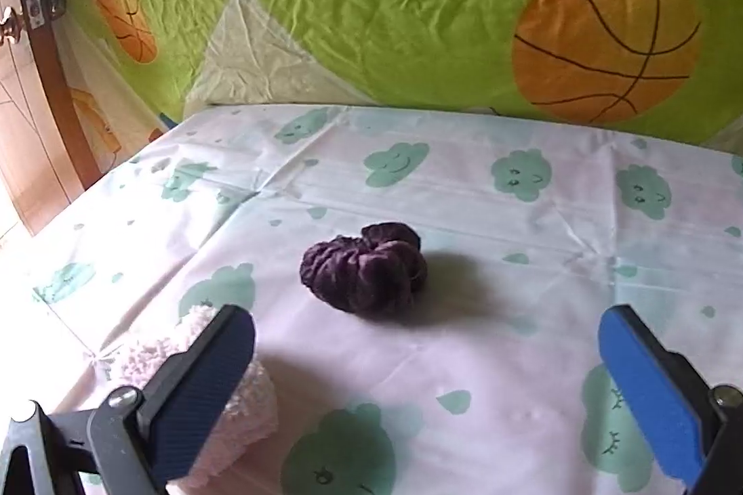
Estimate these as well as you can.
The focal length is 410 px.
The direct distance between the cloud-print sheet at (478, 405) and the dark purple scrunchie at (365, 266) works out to 3.1 inches.
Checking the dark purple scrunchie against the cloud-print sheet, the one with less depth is the cloud-print sheet.
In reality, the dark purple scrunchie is 2.5 inches wide.
